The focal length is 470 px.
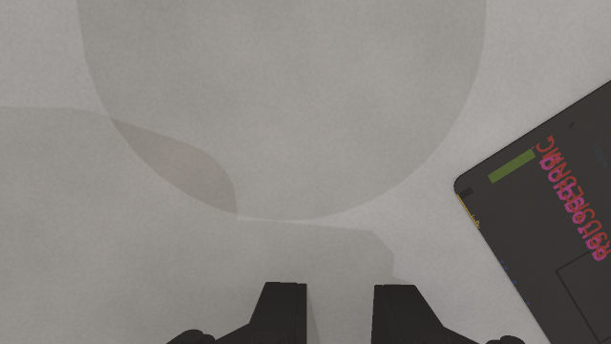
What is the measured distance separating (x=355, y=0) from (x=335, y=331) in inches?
3.23

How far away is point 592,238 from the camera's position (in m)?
0.118

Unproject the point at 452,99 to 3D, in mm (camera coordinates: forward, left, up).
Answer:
(109, -34, 17)

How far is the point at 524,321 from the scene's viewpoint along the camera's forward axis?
125 mm

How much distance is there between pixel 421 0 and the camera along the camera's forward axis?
0.103 metres

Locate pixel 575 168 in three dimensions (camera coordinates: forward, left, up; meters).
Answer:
(0.113, -0.064, 0.001)

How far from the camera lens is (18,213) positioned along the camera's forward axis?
115mm

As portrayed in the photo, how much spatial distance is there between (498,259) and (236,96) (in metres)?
0.076

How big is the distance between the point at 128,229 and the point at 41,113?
33mm

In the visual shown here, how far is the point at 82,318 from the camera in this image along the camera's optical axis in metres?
0.123

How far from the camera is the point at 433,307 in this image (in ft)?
0.405

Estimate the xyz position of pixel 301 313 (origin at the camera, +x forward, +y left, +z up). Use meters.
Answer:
(0.106, 0.001, -0.032)

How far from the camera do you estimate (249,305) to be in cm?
12.3

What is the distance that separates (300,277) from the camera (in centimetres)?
12.1

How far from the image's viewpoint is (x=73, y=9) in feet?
0.338
